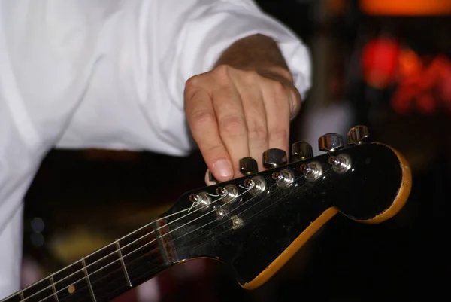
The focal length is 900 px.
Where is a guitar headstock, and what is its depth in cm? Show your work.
Position in the image: (286, 205)
Opposite edges: (167, 248), (406, 162)
Apparent size = √((406 - 167)² + (248 - 162)²) = 254 px
True size ≈ 18.7 cm
Depth = focal length · true size / apparent size = 900 · 18.7 / 254 = 66.3 cm
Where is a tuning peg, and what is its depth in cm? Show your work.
Position in the image: (330, 142)
Opposite edges: (318, 144), (342, 140)
Apparent size = √((342 - 318)² + (144 - 140)²) = 24 px
True size ≈ 1.7 cm
Depth = focal length · true size / apparent size = 900 · 1.7 / 24 = 63.8 cm
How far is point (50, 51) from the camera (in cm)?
92.9
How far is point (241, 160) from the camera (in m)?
0.68
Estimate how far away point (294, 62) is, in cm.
89.3
